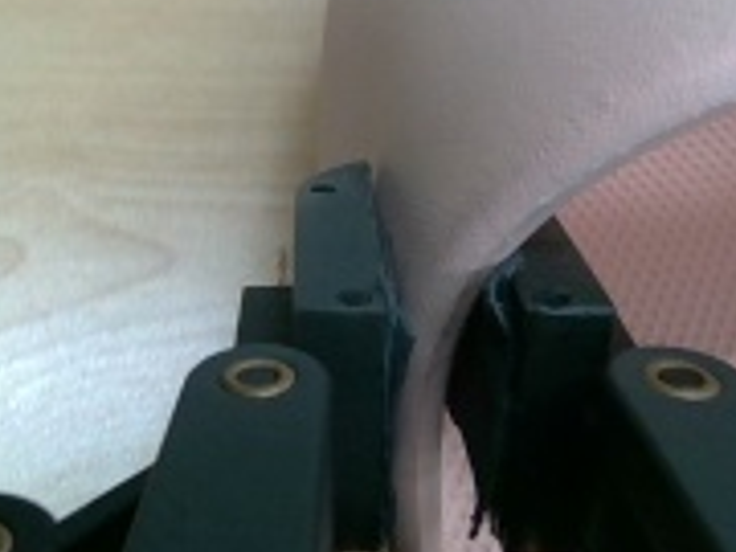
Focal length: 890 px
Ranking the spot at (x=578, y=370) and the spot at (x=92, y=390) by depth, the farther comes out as the spot at (x=92, y=390).
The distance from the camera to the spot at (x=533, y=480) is 8 cm.
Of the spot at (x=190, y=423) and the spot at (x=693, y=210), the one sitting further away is the spot at (x=693, y=210).
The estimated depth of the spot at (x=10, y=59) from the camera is 16 cm.
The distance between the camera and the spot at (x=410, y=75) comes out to 10 cm.
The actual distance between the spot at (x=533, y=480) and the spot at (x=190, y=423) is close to 3 cm.
